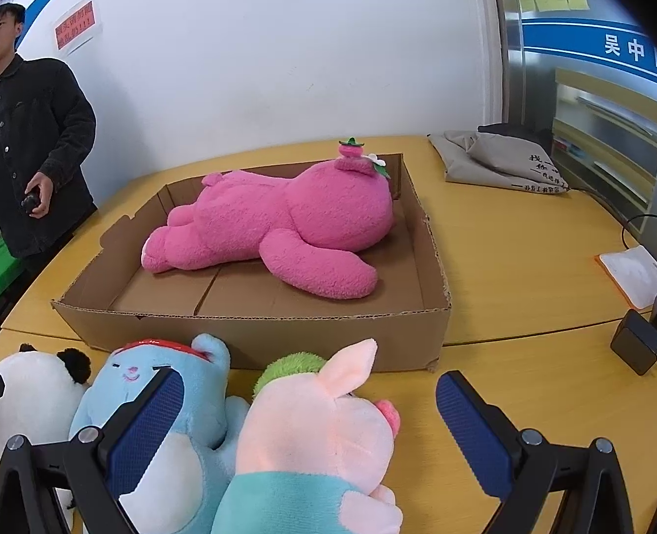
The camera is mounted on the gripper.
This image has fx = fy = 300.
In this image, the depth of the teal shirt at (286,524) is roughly 10 cm.
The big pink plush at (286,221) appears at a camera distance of 36 cm.
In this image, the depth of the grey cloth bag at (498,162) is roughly 56 cm.
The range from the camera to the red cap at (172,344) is 22 cm.
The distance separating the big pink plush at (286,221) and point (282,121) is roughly 67 cm.
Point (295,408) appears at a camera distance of 16 cm.
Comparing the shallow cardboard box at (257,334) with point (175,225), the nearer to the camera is the shallow cardboard box at (257,334).
